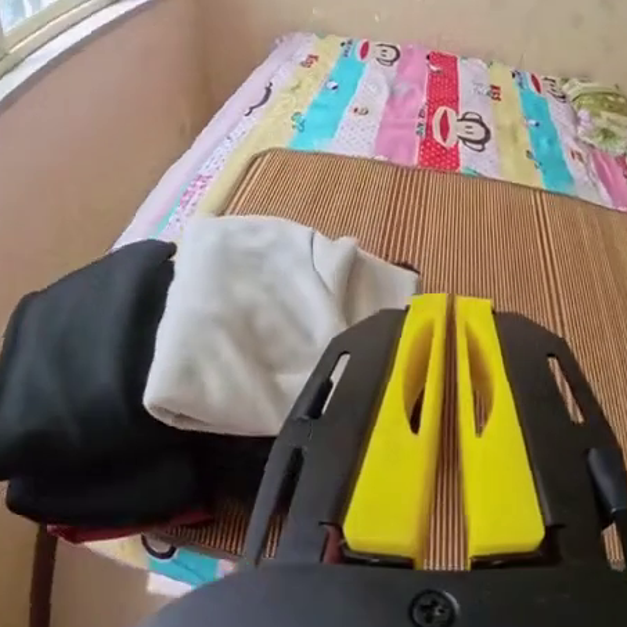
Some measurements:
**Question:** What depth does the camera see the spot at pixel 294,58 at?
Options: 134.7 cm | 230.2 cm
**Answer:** 134.7 cm

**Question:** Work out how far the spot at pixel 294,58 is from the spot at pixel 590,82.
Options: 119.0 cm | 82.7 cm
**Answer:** 119.0 cm

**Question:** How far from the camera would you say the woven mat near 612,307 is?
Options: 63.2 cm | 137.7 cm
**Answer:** 63.2 cm

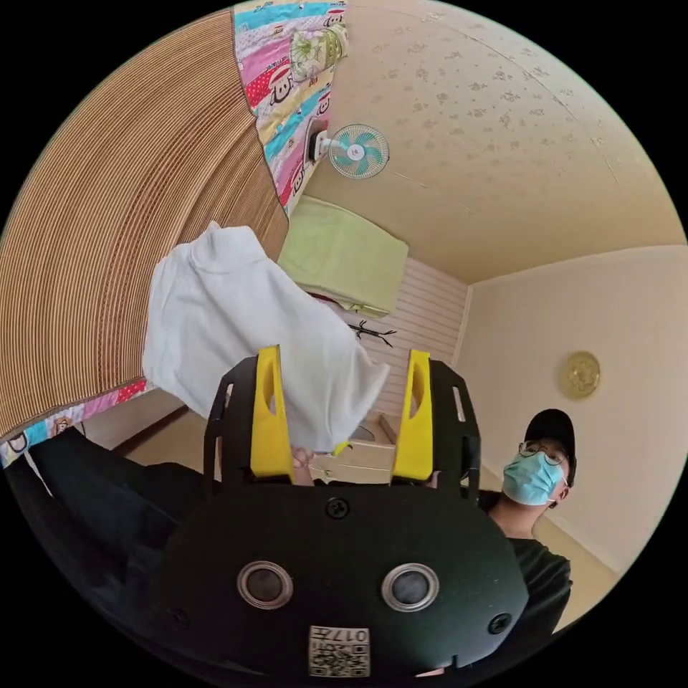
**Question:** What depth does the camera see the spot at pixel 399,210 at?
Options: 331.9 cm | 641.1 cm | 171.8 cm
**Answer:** 171.8 cm

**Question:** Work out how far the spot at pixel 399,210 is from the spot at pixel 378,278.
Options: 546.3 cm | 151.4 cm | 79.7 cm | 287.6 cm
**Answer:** 79.7 cm

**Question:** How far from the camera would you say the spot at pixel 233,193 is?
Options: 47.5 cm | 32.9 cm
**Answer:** 47.5 cm

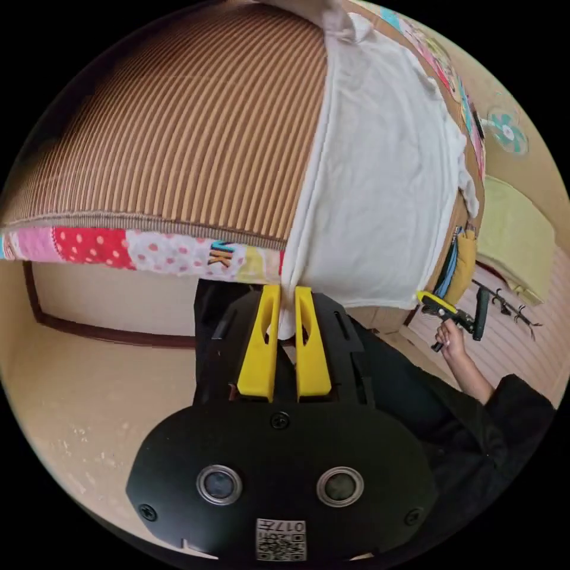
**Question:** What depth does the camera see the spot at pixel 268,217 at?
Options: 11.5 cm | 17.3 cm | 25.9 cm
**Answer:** 17.3 cm

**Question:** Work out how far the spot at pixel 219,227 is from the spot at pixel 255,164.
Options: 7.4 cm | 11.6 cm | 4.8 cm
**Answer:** 7.4 cm

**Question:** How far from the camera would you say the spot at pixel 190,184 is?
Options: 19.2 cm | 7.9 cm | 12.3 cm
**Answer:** 12.3 cm

